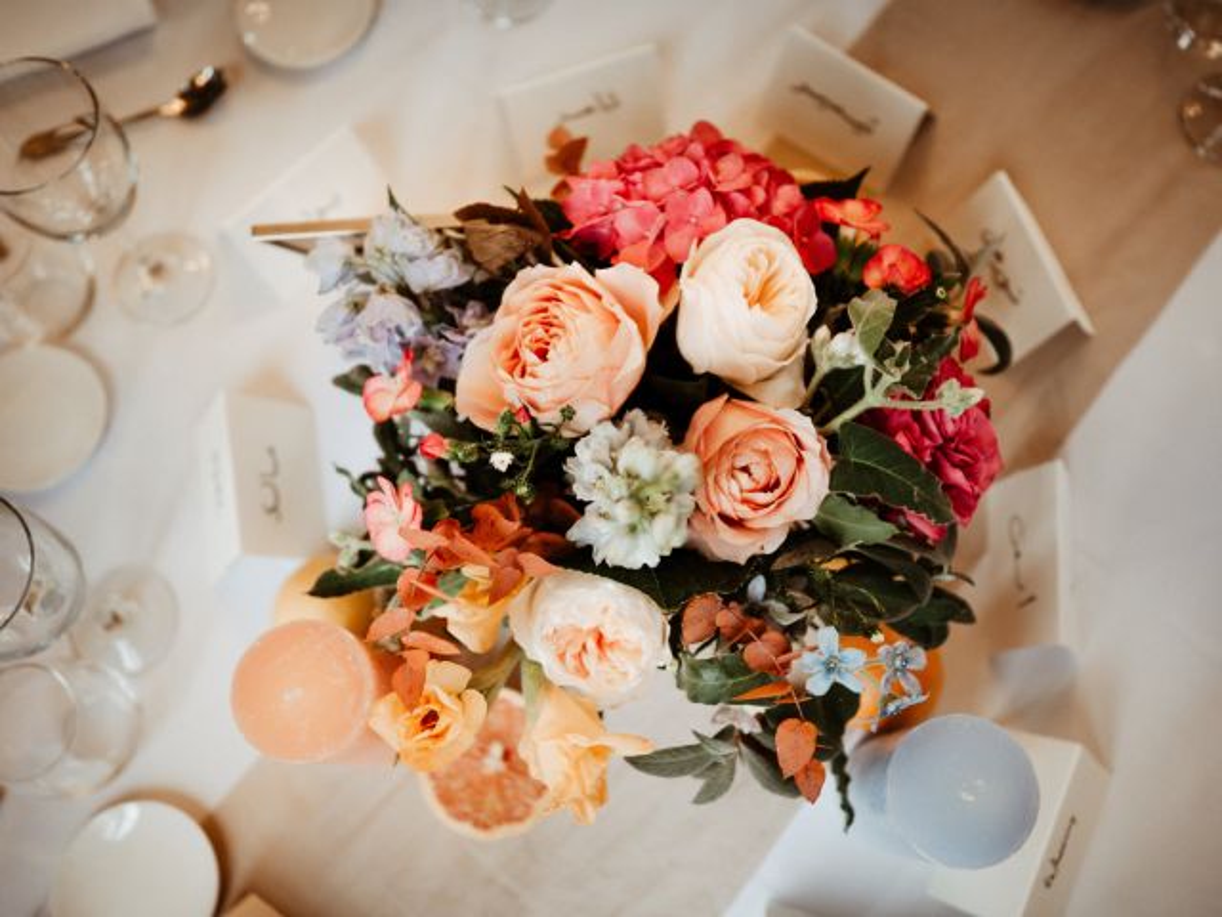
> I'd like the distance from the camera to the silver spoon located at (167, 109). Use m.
0.754 m
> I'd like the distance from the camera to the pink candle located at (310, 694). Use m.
0.539 m
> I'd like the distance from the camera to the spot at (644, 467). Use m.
0.442 m
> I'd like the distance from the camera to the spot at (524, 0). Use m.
0.767 m
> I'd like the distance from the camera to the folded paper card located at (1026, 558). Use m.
0.653 m
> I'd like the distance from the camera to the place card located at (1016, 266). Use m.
0.671 m
